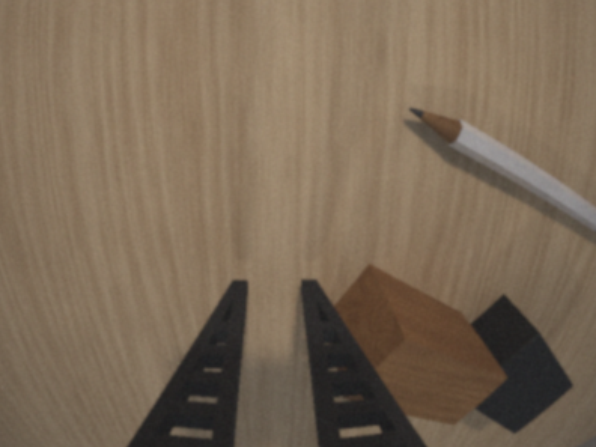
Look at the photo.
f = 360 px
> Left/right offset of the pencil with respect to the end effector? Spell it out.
Right three inches.
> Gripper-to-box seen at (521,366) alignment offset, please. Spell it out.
Right three inches and down one inch.
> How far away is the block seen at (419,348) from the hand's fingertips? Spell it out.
Two inches.
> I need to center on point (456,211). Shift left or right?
Right.
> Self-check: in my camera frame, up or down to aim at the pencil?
Up.
